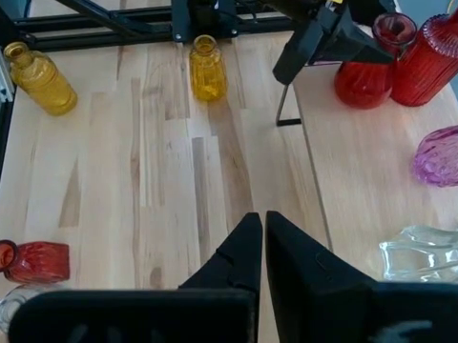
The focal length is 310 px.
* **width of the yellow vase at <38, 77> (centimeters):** 6.0
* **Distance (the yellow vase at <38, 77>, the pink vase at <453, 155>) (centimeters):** 54.7
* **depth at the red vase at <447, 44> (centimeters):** 29.9
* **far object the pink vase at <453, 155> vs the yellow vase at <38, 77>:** yellow vase
